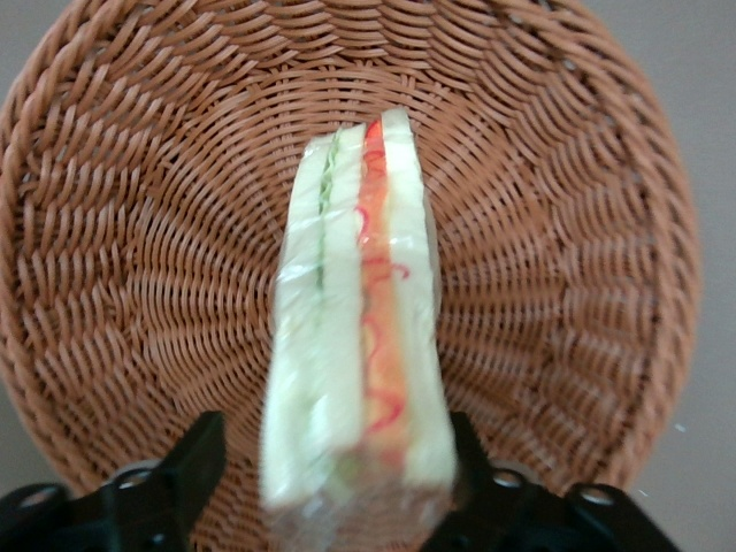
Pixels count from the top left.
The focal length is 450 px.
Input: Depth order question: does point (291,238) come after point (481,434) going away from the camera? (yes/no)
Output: No
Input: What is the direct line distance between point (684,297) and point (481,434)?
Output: 4.4 inches
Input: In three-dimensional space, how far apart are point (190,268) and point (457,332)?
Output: 5.4 inches
